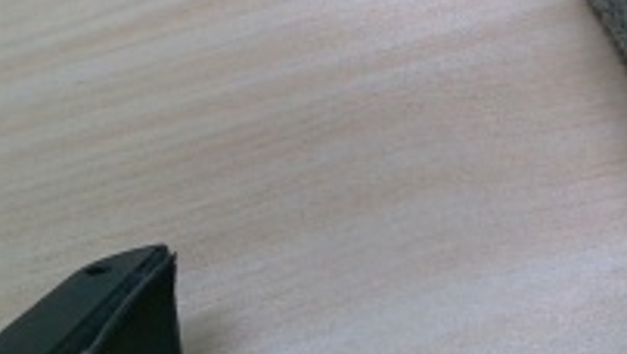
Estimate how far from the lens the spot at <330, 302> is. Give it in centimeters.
10.8 cm

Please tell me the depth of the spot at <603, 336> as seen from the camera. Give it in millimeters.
100 mm

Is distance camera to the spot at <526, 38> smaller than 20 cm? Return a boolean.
True

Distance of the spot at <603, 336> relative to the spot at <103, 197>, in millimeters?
87 mm

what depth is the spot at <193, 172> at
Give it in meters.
0.124 m

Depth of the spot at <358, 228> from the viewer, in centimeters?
11.5 cm

